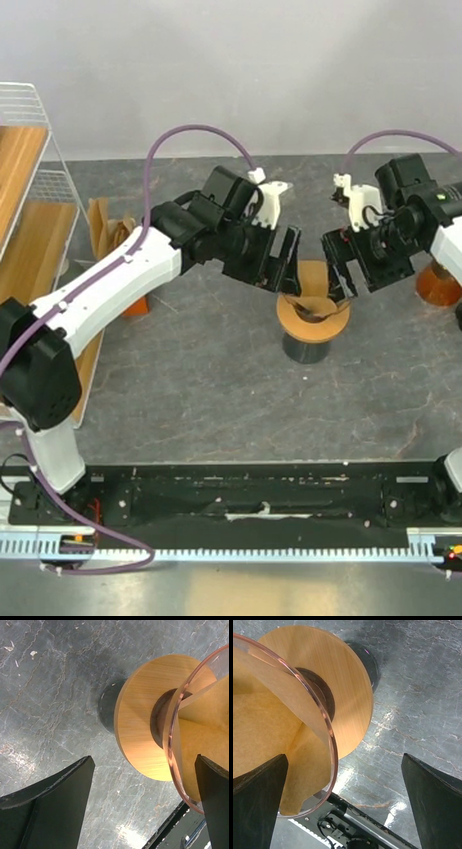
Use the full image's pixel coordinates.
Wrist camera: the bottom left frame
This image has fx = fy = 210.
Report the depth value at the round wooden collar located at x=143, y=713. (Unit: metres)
0.176

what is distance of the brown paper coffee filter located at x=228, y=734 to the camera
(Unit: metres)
0.153

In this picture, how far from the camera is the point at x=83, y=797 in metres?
0.129

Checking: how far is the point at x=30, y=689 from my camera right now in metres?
0.279

